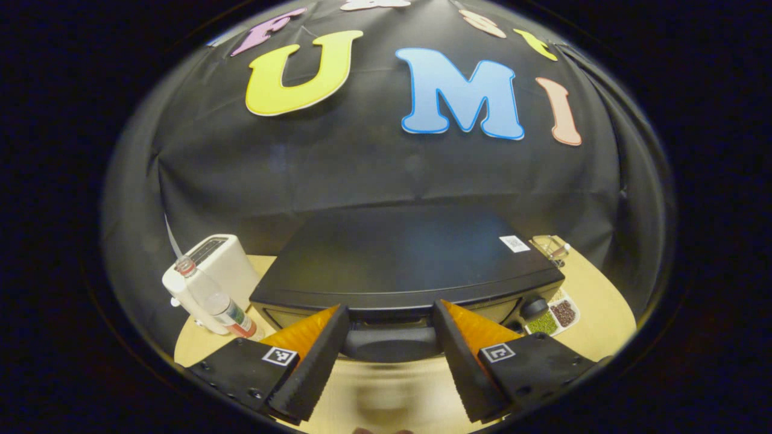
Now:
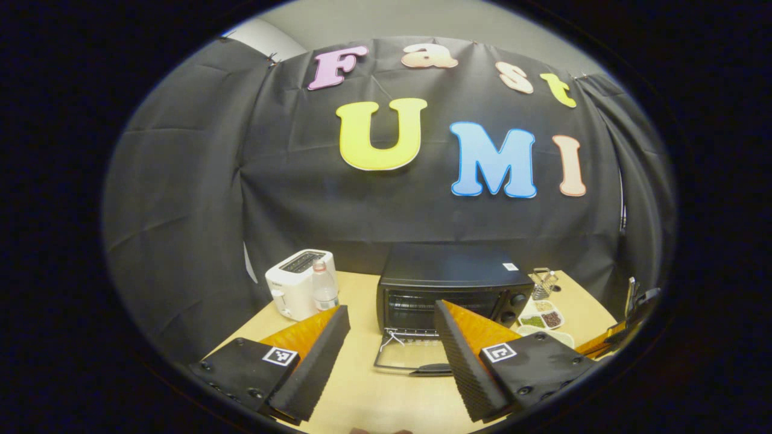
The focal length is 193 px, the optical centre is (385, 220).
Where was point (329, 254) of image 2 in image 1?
[232, 239]
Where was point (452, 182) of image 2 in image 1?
[402, 117]
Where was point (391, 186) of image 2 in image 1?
[315, 133]
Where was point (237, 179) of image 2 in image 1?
[155, 166]
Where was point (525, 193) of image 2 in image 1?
[510, 134]
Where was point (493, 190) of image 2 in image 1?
[465, 126]
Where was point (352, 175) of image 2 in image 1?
[263, 128]
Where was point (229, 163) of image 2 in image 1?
[150, 151]
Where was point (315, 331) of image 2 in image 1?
on the gripper
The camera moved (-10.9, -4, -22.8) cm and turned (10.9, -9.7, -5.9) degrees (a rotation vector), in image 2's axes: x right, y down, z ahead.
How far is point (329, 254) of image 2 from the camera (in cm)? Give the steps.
Match in image 1: (232, 239)
Lens distortion: too large to triangulate
Estimated depth ~ 61.5 cm
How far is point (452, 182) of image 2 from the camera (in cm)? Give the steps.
Match in image 1: (402, 117)
Lens distortion: too large to triangulate
Estimated depth ~ 67.8 cm
